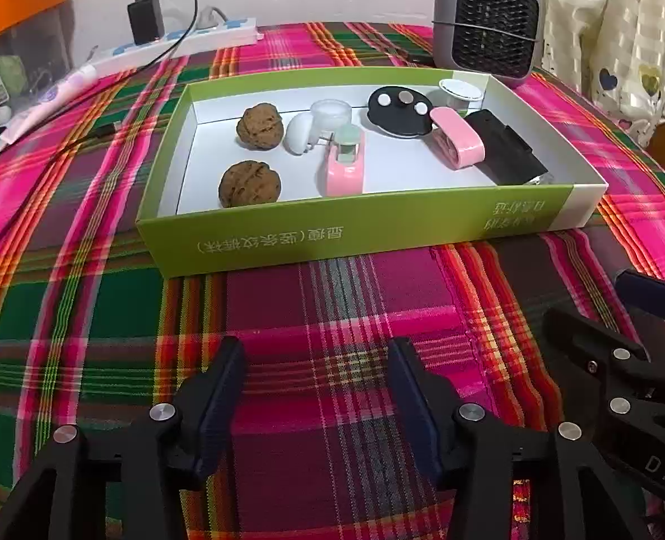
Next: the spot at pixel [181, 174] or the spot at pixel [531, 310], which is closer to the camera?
the spot at pixel [531, 310]
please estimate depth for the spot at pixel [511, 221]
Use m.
around 0.152 m
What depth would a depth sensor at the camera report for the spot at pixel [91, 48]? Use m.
around 0.412 m
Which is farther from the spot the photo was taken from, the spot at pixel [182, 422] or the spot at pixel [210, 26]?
the spot at pixel [210, 26]
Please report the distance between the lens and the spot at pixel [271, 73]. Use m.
around 0.210 m
